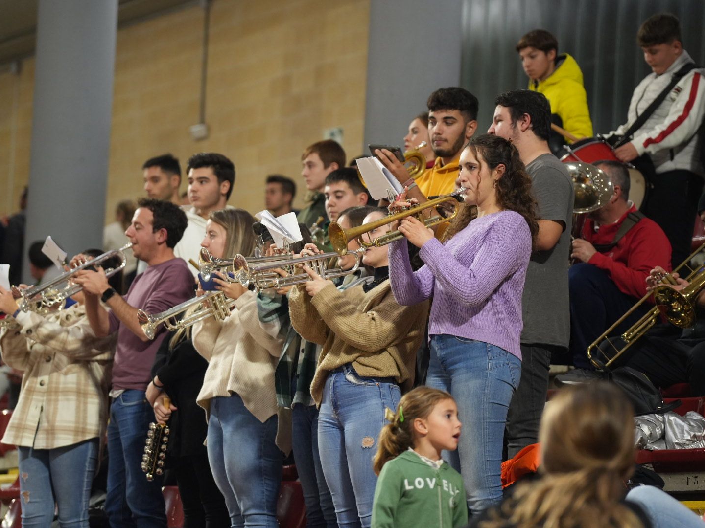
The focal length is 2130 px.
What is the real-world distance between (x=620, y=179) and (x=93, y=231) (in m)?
6.62

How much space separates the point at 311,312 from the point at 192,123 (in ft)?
50.9

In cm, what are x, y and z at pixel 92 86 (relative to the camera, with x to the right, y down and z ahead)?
(-204, -140, 1666)

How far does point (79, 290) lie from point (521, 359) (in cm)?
420

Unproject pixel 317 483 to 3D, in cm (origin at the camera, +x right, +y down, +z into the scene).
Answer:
(-14, 85, 825)

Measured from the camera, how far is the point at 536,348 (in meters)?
7.32

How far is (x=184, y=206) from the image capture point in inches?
523

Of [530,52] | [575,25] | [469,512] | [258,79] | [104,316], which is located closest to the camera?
[469,512]

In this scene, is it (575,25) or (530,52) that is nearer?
(530,52)

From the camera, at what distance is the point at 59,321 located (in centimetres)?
1080

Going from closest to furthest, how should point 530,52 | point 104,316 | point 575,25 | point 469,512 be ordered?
1. point 469,512
2. point 104,316
3. point 530,52
4. point 575,25

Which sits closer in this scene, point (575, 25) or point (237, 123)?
point (575, 25)

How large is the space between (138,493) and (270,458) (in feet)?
3.83

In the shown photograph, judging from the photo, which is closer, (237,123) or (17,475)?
(17,475)

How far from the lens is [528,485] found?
4.08 m

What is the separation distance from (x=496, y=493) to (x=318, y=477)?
1622 millimetres

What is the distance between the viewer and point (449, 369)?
682cm

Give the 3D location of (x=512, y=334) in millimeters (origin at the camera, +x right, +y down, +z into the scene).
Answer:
(514, 228, 6842)

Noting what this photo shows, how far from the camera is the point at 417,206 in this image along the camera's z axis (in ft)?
23.2

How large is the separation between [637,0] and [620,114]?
83 cm

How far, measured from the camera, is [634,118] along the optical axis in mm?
12068

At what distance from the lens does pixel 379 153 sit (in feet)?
29.6

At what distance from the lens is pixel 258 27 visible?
2207cm
